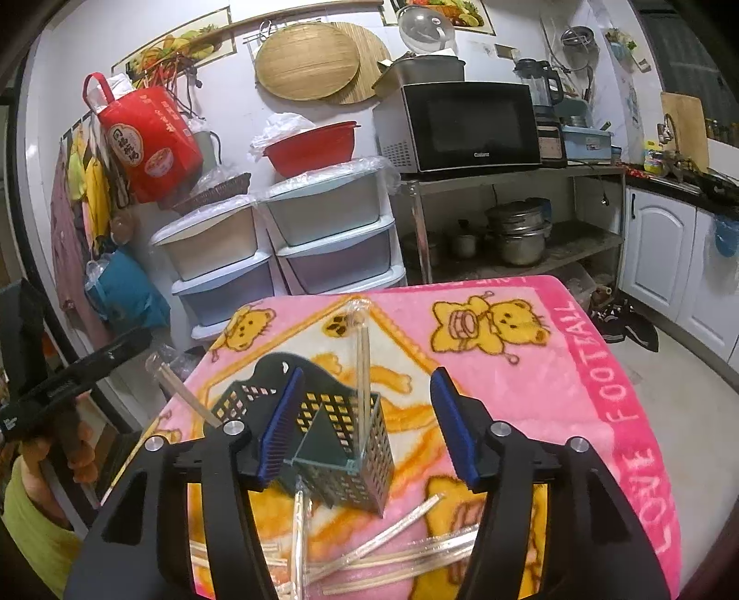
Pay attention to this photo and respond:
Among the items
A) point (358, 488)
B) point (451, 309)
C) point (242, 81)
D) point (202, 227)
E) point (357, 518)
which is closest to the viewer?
point (358, 488)

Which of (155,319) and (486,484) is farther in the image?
(155,319)

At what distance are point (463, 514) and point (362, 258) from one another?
0.692 m

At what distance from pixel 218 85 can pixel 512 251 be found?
49.21 inches

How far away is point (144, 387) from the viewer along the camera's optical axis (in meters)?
1.086

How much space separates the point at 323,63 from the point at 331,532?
1.225 m

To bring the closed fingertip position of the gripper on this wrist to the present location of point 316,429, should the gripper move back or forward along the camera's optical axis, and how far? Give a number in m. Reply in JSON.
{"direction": "forward", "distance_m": 0.113}

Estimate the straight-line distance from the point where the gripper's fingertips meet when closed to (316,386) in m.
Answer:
0.137

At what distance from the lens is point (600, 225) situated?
1108 millimetres

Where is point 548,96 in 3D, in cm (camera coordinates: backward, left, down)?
(-65.7, -66.0, -75.1)

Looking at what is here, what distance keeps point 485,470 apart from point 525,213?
952 millimetres

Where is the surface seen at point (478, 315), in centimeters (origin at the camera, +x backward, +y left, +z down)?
(-49.8, -20.7, 2.3)

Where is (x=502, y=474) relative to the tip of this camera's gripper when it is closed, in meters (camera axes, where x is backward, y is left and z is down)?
(0.070, -0.035, 0.009)

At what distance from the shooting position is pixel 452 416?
0.089 meters

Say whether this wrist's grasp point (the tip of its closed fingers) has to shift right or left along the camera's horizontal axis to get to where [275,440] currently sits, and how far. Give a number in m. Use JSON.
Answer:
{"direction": "left", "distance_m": 0.031}

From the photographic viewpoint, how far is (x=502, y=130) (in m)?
0.620

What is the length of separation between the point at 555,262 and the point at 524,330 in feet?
2.230

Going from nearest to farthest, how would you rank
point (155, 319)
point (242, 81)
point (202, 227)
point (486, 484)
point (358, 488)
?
point (486, 484) → point (358, 488) → point (202, 227) → point (242, 81) → point (155, 319)

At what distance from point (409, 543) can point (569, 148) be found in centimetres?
128.5

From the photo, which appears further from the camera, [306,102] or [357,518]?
[306,102]

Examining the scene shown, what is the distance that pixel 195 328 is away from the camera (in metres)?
0.803

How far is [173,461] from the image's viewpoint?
6.1 cm

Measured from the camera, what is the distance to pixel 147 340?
0.174m

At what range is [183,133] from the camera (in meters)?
0.649

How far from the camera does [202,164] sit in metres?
0.780

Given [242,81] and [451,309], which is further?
[242,81]

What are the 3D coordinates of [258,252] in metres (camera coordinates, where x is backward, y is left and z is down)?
(-0.758, 0.307, -0.145)
